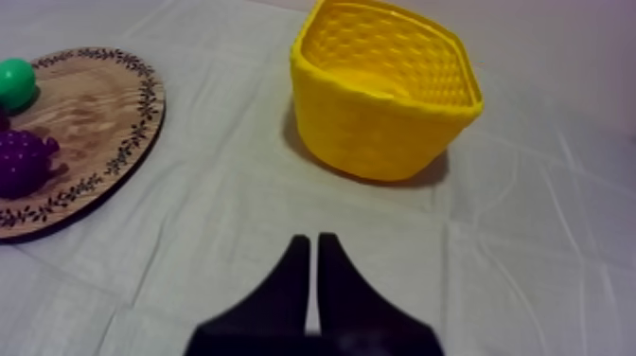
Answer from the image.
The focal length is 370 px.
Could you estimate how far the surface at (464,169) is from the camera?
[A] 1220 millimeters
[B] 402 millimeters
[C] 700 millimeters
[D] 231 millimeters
[B] 402 millimeters
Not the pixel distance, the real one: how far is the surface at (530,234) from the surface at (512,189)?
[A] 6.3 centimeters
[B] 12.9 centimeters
[A] 6.3 centimeters
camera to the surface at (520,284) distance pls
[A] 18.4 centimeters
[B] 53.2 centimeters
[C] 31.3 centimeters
[C] 31.3 centimeters
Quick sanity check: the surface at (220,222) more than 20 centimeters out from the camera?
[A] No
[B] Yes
[B] Yes
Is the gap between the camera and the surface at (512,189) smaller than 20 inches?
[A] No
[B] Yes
[B] Yes
